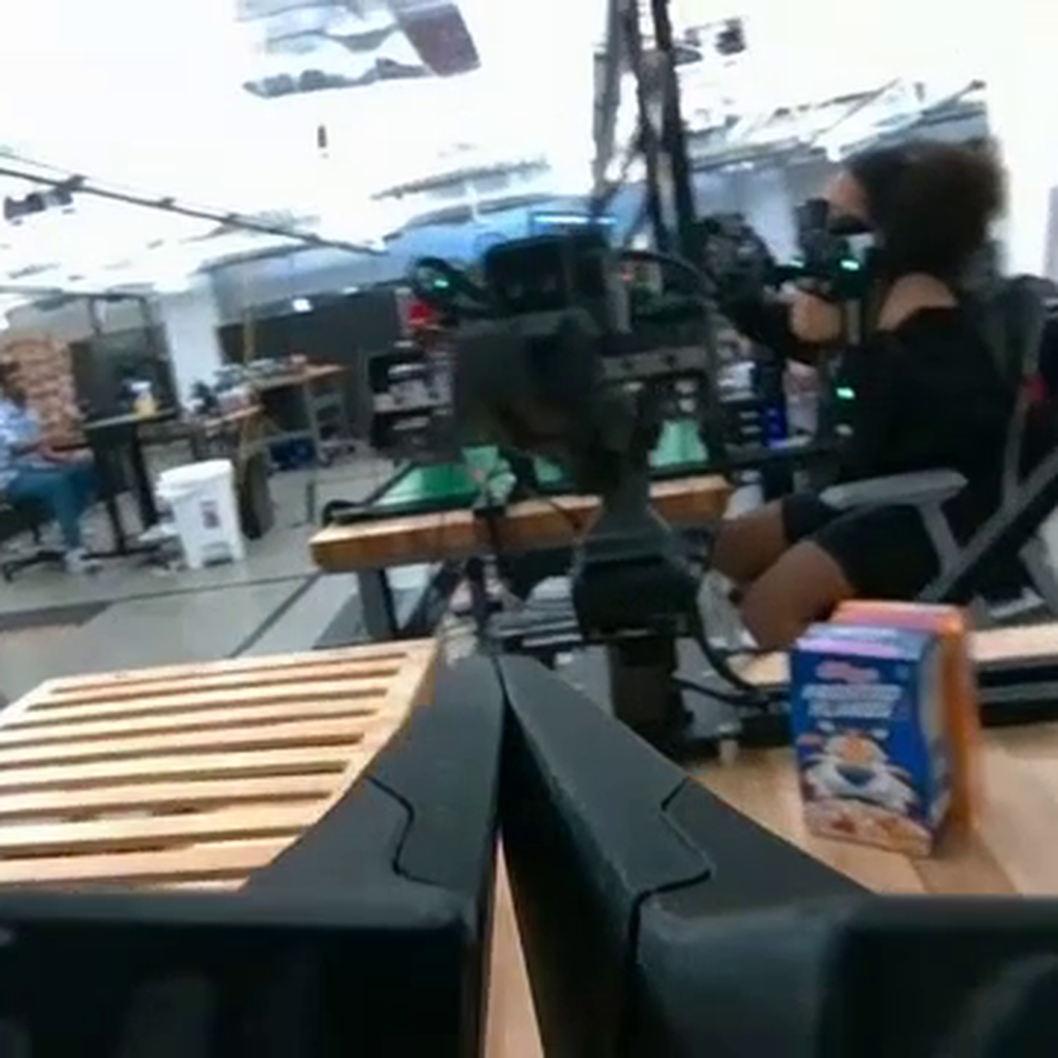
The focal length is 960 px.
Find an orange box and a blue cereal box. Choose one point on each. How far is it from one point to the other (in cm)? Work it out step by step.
Orange box: at (897, 615), depth ≈ 56.3 cm
Blue cereal box: at (865, 671), depth ≈ 53.7 cm
Difference across the image ≈ 4.3 cm
Depth difference = 56.3 − 53.7 = 2.6 cm
Total distance = √(difference across the image² + depth difference²) = √(4.3² + 2.6²) = 5.0 cm
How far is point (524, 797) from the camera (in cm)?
8.5
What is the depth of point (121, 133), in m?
5.17
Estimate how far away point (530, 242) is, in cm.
49.8
